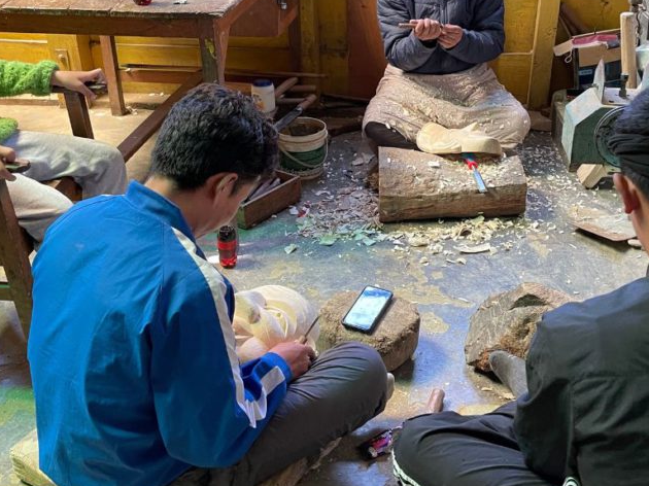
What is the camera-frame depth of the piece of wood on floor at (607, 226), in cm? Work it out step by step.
Edges: (572, 220), (635, 231)
Physical size parallel to the image plane ≈ 29.2 cm
Apparent size = sqrt((635 - 572)^2 + (231 - 220)^2) = 64 px
Focal length ≈ 720 px
Distance from the camera = focal length * physical size / apparent size = 720 * 29.2 / 64 = 328.5 cm
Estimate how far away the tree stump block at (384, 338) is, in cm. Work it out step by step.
Edges: (317, 330), (420, 330)
Physical size parallel to the image plane ≈ 34.7 cm
Apparent size = 420 - 317 = 103 px
Distance from the camera = focal length * physical size / apparent size = 720 * 34.7 / 103 = 242.6 cm
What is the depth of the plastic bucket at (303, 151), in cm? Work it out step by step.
Edges: (304, 116), (304, 178)
Physical size parallel to the image plane ≈ 31.8 cm
Apparent size = 178 - 116 = 62 px
Distance from the camera = focal length * physical size / apparent size = 720 * 31.8 / 62 = 369.3 cm
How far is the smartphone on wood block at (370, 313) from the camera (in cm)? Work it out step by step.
Edges: (381, 288), (354, 331)
Physical size parallel to the image plane ≈ 17.2 cm
Apparent size = sqrt((381 - 354)^2 + (331 - 288)^2) = 51 px
Distance from the camera = focal length * physical size / apparent size = 720 * 17.2 / 51 = 242.8 cm
